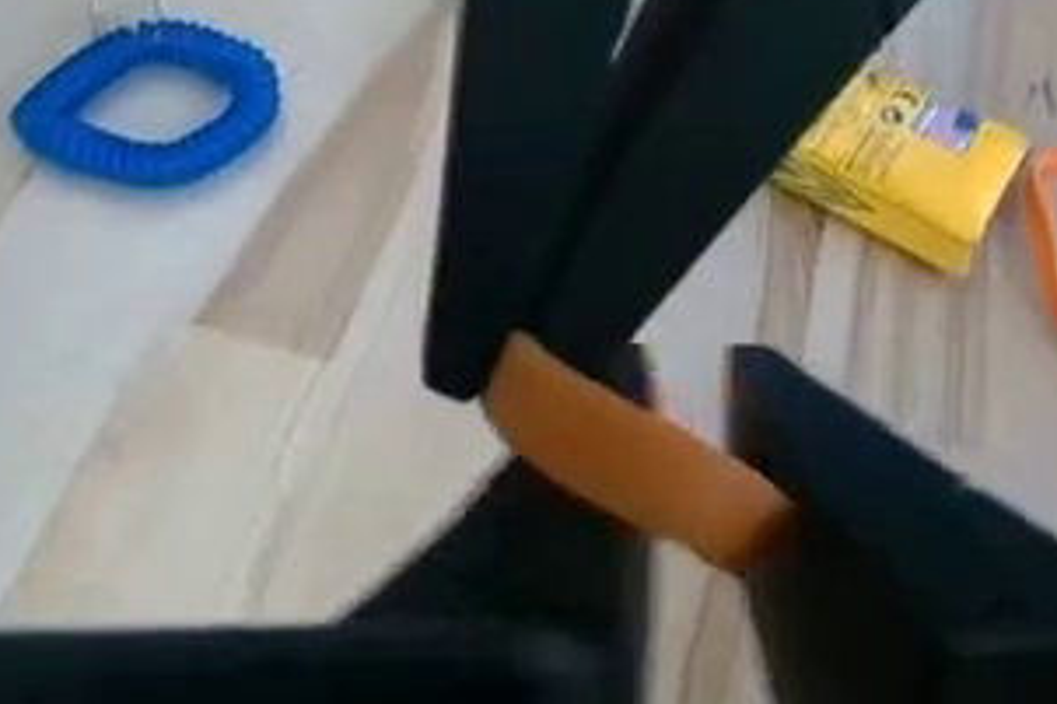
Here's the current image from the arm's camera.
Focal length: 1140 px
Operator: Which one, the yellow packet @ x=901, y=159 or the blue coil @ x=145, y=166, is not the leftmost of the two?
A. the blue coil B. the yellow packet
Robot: B. the yellow packet
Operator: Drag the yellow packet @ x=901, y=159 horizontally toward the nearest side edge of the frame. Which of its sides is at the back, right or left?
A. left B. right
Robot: A. left
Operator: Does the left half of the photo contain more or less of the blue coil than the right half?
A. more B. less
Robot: A. more
